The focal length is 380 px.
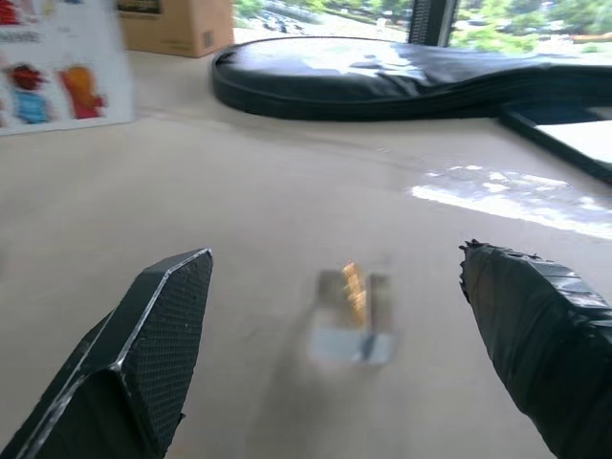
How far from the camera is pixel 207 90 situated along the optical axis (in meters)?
0.449

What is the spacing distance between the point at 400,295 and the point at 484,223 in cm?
9.2

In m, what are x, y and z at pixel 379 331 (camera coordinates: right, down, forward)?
(0.032, 0.040, 0.153)

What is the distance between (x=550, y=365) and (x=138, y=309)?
74 millimetres

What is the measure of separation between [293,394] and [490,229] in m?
0.153

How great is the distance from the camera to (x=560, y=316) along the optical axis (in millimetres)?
66

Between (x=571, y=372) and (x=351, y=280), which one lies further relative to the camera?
(x=351, y=280)

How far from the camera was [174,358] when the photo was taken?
0.252 feet

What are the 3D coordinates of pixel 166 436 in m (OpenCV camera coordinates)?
(-0.025, 0.039, 0.072)

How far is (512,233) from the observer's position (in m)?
0.215

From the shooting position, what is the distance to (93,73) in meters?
0.327

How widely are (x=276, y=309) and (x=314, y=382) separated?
38 millimetres

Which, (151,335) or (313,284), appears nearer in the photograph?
(151,335)

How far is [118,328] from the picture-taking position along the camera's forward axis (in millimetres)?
64

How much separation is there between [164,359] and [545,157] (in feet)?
1.101

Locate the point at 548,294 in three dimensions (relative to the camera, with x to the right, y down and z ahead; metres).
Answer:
(0.046, 0.012, 0.070)

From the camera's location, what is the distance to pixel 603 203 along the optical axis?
9.57 inches

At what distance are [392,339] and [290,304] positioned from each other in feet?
0.148

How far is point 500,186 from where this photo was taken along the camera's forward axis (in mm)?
262

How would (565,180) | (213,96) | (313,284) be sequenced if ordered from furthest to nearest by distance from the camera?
(213,96), (565,180), (313,284)

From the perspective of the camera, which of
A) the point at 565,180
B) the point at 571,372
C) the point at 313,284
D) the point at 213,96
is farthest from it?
the point at 213,96

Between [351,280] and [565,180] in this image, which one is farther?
[565,180]

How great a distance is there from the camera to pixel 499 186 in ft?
0.860
